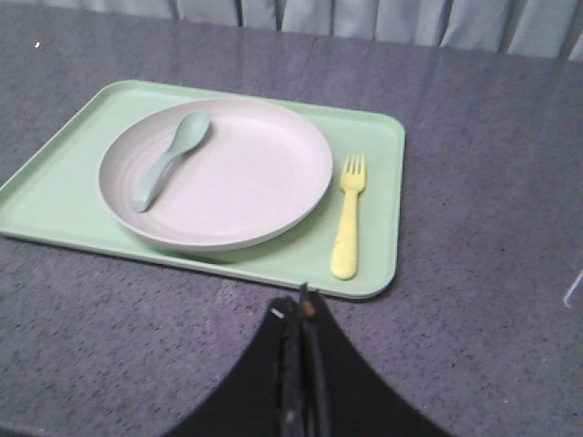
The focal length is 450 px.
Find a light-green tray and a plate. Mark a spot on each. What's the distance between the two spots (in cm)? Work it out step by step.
Light-green tray: pixel (51, 205), depth: about 43.2 cm
Plate: pixel (260, 172), depth: about 47.1 cm
Gap in the image plane: about 19.9 cm
Depth gap = 47.1 - 43.2 = 3.9 cm
Distance = sqrt(gap in the image plane^2 + depth gap^2) = sqrt(19.9^2 + 3.9^2) = 20.3 cm
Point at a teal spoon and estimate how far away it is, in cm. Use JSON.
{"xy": [193, 127], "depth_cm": 49.8}
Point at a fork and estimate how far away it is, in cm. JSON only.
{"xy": [352, 179], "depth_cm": 46.0}
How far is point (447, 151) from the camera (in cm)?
51.1
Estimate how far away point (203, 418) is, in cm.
6.5
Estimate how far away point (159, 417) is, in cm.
29.3
